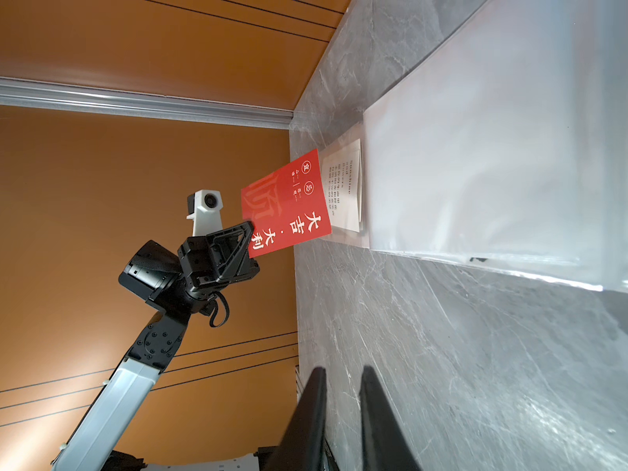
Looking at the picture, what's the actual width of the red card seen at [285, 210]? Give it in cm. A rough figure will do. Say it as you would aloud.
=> nine centimetres
